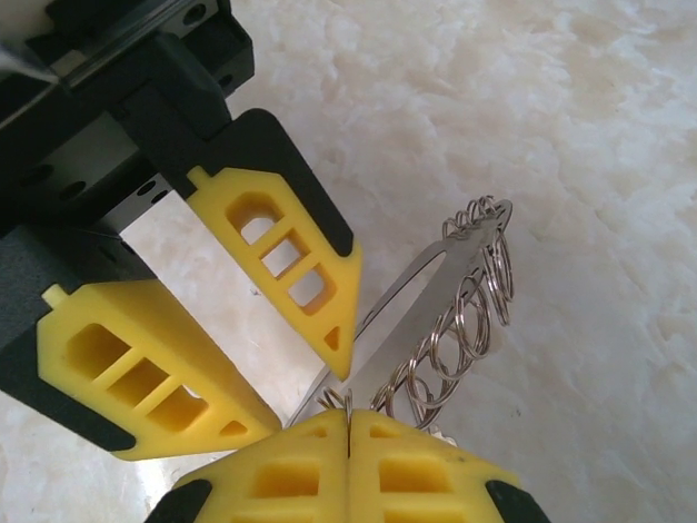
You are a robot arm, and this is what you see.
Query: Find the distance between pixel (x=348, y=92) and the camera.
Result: 33.3 cm or so.
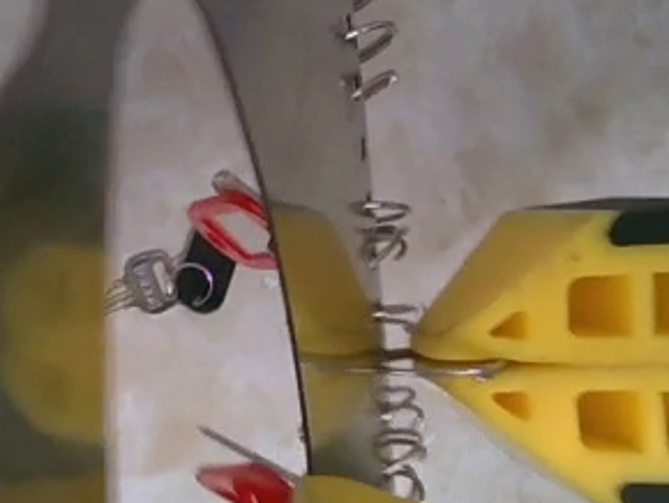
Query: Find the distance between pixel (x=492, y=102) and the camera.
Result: 46.9 cm or so.
